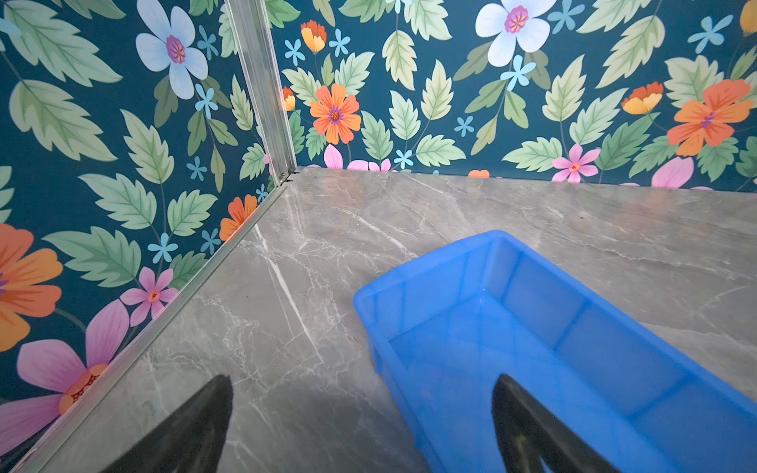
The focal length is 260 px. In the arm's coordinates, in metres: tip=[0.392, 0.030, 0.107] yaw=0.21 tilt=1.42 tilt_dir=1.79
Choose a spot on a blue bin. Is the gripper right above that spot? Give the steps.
Blue bin: pixel (477, 311)
Going straight down, the gripper lands: below the picture
Gap right in the picture: about 0.093 m
Gap up in the picture: about 0.099 m
Picture right, in the arm's axes = (cos(yaw), sin(yaw)) = (cos(0.21), sin(0.21)) = (0.978, 0.208)
Picture up, in the arm's axes = (-sin(yaw), cos(yaw)) = (-0.208, 0.978)
Move = gap right * picture right + gap up * picture up = 0.093 * (0.978, 0.208) + 0.099 * (-0.208, 0.978) = (0.070, 0.116) m
Target = tip + move = (0.392, 0.030) + (0.070, 0.116) = (0.462, 0.146) m
Distance to move = sqrt(0.070^2 + 0.116^2) = 0.135 m
Lined up (within 0.02 m)? 0.135 >= 0.02, so no
